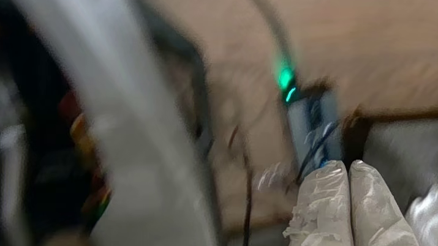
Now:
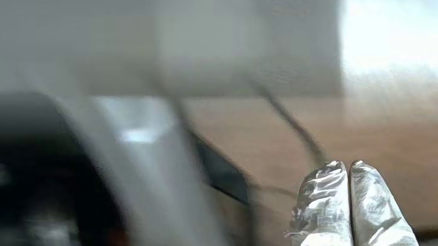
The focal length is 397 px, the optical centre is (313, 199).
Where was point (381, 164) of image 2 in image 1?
[346, 44]
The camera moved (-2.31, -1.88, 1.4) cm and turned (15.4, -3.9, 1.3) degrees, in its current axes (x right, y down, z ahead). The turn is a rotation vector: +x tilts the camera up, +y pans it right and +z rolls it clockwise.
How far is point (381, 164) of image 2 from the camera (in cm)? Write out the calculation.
Match in image 1: (346, 44)
Lens distortion: small
Without the rotation = (346, 44) rotated by (-15.4, 3.9, -1.3) degrees = (368, 156)
Disparity in x = 368 - 381 = -13 px
Pixels from centre = 368 - 313 = 55 px
Depth = (focal length · move right - pixels from centre · move ahead) / disparity = (397 · (-2.31) - 55 · 1.4) / (-13) = (-917.07 - 77) / (-13) = -994.07 / (-13) = 76.5 cm
